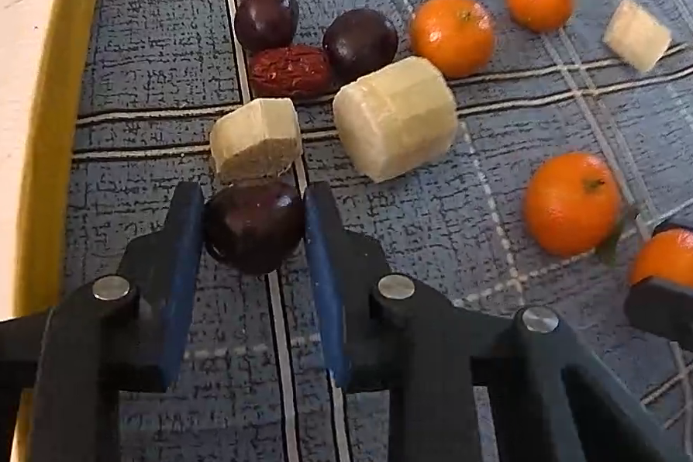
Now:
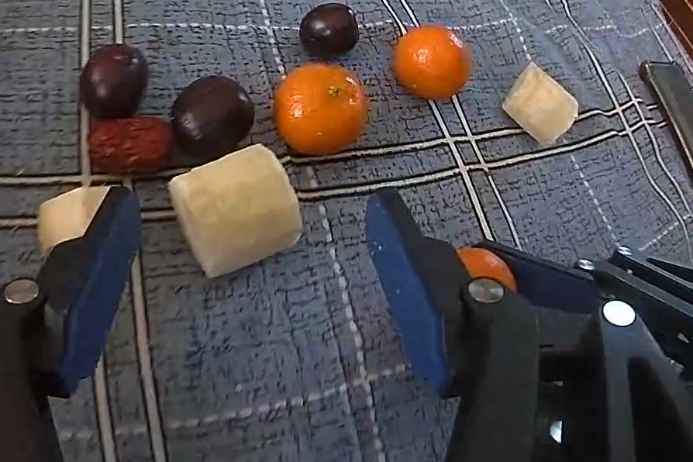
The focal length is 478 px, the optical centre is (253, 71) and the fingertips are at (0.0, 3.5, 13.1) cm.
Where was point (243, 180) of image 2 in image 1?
[409, 85]
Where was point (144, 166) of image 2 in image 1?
[306, 88]
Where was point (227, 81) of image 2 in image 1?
[372, 13]
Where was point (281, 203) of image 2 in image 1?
[441, 106]
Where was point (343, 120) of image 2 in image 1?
[476, 42]
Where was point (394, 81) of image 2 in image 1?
[508, 17]
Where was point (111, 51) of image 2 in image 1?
out of view
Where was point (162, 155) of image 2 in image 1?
[323, 77]
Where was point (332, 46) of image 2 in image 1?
out of view
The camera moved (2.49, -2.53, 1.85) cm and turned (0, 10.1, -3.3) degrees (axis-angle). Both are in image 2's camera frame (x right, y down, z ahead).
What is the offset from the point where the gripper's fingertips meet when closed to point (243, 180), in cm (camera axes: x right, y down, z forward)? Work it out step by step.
Match in image 1: (409, 85)
Lens distortion: small
Without the rotation = (409, 85) rotated by (0, -10.1, 3.3) degrees = (319, 91)
Parallax in y = 91 - 180 = -89 px
Pixels from centre = 91 - 71 = 20 px
Depth = (focal length × move down - pixels from centre × move ahead) / parallax = (478 × (-2.53) - 20 × 1.85) / (-89) = (-1209.34 - 37) / (-89) = -1246.34 / (-89) = 14.0 cm
Right of the camera = (x - centre x) × depth / focal length = (243 - 253) × 14.0 / 478 = -0.3 cm
Down from the camera = (y - centre y) × depth / focal length = (180 - 71) × 14.0 / 478 = 3.2 cm
From the fingertips = (right, down, depth) - fingertips = (-0.3, 3.2, 14.0) - (0.0, 3.5, 13.1) = (-0.3, -0.3, 0.9) cm
Would the fingertips close on that exact spot? maybe
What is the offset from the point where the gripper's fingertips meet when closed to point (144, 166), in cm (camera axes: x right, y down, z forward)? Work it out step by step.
Match in image 1: (306, 88)
Lens distortion: small
Without the rotation = (306, 88) rotated by (0, -10.1, 3.3) degrees = (220, 89)
Parallax in y = 89 - 166 = -77 px
Pixels from centre = 89 - 71 = 18 px
Depth = (focal length × move down - pixels from centre × move ahead) / parallax = (478 × (-2.53) - 18 × 1.85) / (-77) = (-1209.34 - 33.3) / (-77) = -1242.64 / (-77) = 16.1 cm
Right of the camera ≈ -3.8 cm
Down from the camera ≈ 3.3 cm
From the fingertips = (right, down, depth) - fingertips = (-3.8, 3.3, 16.1) - (0.0, 3.5, 13.1) = (-3.8, -0.2, 3.0) cm
Would the fingertips close on that exact spot? no
